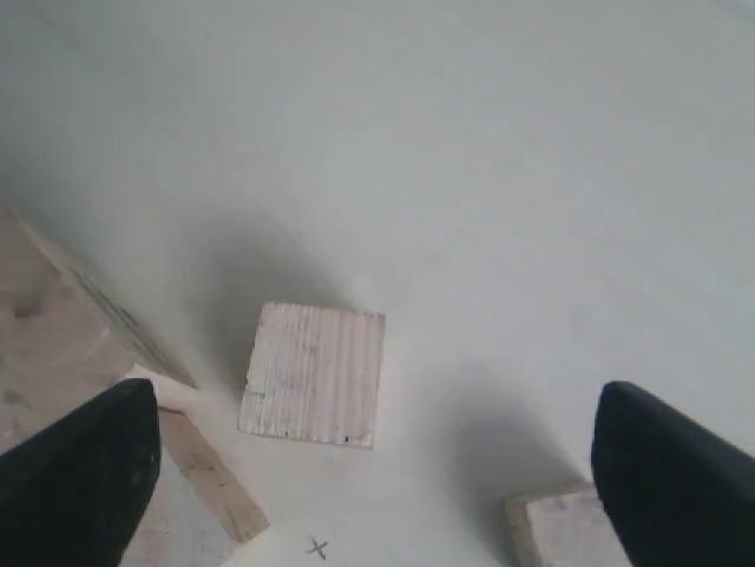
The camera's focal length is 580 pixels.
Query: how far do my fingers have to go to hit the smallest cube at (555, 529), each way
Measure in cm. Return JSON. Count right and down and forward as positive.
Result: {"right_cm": 6.6, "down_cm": 9.3, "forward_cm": 6.2}
